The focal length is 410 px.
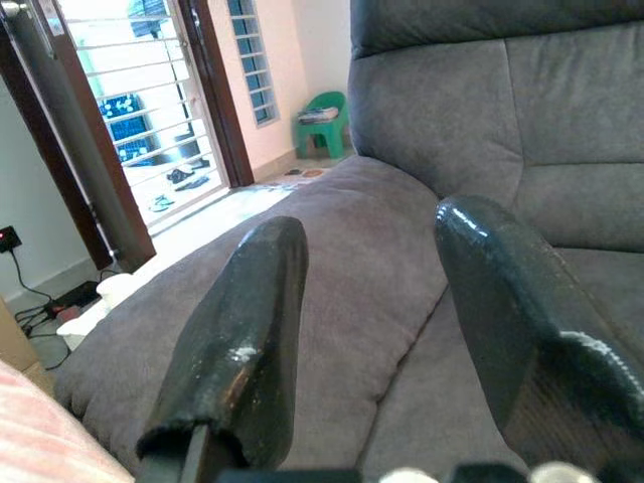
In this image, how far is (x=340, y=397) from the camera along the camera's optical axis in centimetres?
33.3

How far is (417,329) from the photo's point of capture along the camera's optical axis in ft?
1.483

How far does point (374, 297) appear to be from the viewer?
42.1 cm

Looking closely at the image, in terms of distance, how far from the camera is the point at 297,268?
0.080m

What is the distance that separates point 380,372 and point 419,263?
173 mm

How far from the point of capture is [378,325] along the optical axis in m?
0.403

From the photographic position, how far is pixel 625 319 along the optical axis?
40.2 cm

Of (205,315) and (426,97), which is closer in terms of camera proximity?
(205,315)

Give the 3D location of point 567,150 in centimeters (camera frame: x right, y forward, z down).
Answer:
(33.8, 54.8, -11.6)

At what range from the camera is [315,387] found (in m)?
0.323

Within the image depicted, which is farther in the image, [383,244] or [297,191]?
[297,191]

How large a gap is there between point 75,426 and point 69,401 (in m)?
0.056

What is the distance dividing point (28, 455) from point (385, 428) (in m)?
0.268

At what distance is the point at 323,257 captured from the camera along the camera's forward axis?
1.416ft

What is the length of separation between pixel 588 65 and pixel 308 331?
0.513 metres

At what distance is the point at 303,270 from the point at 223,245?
1.225ft

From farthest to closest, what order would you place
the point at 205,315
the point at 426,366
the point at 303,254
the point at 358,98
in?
the point at 358,98 → the point at 426,366 → the point at 303,254 → the point at 205,315

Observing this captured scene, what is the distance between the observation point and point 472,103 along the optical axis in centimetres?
59.3

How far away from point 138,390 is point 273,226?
0.905 ft

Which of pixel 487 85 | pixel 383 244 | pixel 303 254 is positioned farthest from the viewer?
pixel 487 85

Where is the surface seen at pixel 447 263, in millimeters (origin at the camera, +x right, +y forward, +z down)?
(30, 95, 7)

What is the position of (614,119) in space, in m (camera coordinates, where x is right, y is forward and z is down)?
(0.382, 0.520, -0.150)

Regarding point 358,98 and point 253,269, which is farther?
point 358,98
